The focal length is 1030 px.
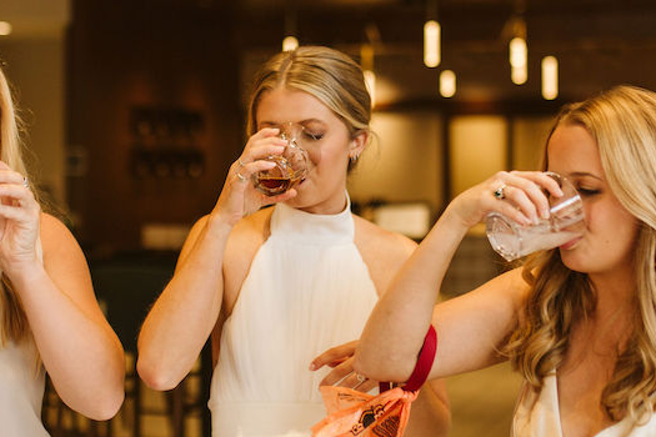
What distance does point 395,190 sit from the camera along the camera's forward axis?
12654mm

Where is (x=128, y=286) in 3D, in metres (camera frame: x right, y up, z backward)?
(-1.01, -0.34, -5.15)

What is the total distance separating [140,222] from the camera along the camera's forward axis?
11.1 m

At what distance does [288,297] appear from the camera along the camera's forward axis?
78.4 inches

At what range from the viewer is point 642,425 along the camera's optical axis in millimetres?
1535

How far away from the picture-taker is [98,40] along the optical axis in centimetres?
1076

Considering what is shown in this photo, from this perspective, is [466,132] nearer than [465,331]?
No

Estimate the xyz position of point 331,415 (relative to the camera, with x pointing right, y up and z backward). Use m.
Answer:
(0.01, -0.34, -1.77)

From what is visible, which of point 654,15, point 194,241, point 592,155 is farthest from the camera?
point 654,15

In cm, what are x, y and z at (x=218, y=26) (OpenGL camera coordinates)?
(-127, 222, -1184)

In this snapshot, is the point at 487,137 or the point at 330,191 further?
the point at 487,137

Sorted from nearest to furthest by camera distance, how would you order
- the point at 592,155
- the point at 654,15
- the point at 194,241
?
1. the point at 592,155
2. the point at 194,241
3. the point at 654,15

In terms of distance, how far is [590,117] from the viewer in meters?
1.58

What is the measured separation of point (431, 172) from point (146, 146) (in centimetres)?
355

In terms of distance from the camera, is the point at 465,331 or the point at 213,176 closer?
the point at 465,331

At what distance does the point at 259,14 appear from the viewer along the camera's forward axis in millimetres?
11431

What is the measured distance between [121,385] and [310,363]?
1.27 feet

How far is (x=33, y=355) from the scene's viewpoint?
1.73 metres

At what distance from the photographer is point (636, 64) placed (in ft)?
37.0

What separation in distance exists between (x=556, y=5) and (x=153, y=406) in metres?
6.21

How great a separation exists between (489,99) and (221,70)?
321cm

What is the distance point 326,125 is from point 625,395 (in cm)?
73

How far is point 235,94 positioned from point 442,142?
2.65 meters
